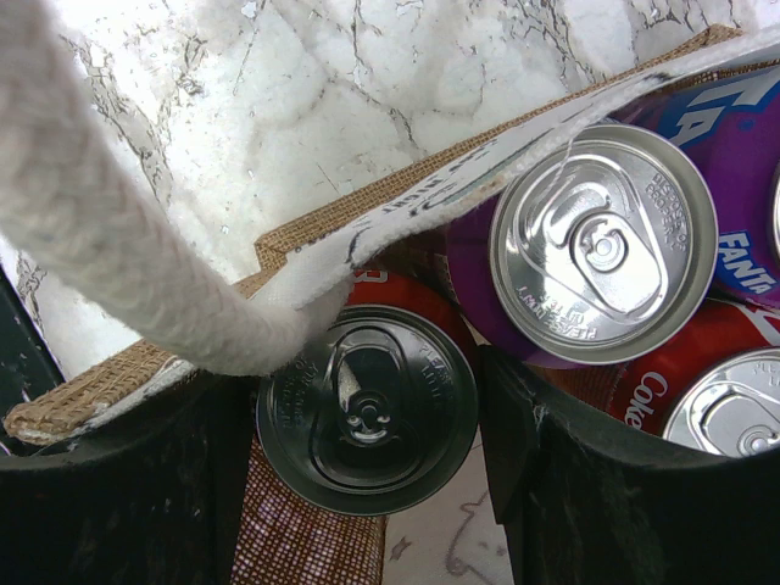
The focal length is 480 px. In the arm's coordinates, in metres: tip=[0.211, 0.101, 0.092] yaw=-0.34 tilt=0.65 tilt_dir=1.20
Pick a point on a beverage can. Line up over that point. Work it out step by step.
Beverage can: at (367, 421)
Going straight down, the gripper lands at: (370, 353)
Error right in the image: about -0.001 m
Error up in the image: about -0.003 m
Image right, in the arm's axes = (cos(yaw), sin(yaw)) = (cos(-0.34), sin(-0.34)) = (0.943, -0.333)
Image up, in the arm's axes = (-sin(yaw), cos(yaw)) = (0.333, 0.943)
Move = error right * image right + error up * image up = -0.001 * (0.943, -0.333) + (-0.003) * (0.333, 0.943) = (-0.002, -0.002) m
Target = tip + move = (0.211, 0.101) + (-0.002, -0.002) = (0.209, 0.099) m
Length of the move = sqrt((-0.002)^2 + (-0.002)^2) = 0.003 m
Lined up already (within 0.02 m)? 0.003 < 0.02, so yes
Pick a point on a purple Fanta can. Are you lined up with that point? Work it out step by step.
Purple Fanta can: at (724, 121)
Going straight down, the gripper lands at: (370, 353)
Error right in the image: about 0.086 m
Error up in the image: about 0.066 m
Image right, in the arm's axes = (cos(yaw), sin(yaw)) = (cos(-0.34), sin(-0.34)) = (0.943, -0.333)
Image up, in the arm's axes = (-sin(yaw), cos(yaw)) = (0.333, 0.943)
Move = error right * image right + error up * image up = 0.086 * (0.943, -0.333) + 0.066 * (0.333, 0.943) = (0.103, 0.034) m
Target = tip + move = (0.211, 0.101) + (0.103, 0.034) = (0.314, 0.135) m
Length of the move = sqrt(0.103^2 + 0.034^2) = 0.108 m
Lined up (within 0.02 m)? 0.108 >= 0.02, so no
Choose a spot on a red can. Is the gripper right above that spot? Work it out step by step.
Red can: at (724, 329)
Going straight down, the gripper lands at: (370, 353)
Error right in the image: about 0.092 m
Error up in the image: about 0.015 m
Image right, in the arm's axes = (cos(yaw), sin(yaw)) = (cos(-0.34), sin(-0.34)) = (0.943, -0.333)
Image up, in the arm's axes = (-sin(yaw), cos(yaw)) = (0.333, 0.943)
Move = error right * image right + error up * image up = 0.092 * (0.943, -0.333) + 0.015 * (0.333, 0.943) = (0.092, -0.016) m
Target = tip + move = (0.211, 0.101) + (0.092, -0.016) = (0.303, 0.085) m
Length of the move = sqrt(0.092^2 + (-0.016)^2) = 0.093 m
Lined up (within 0.02 m)? 0.093 >= 0.02, so no
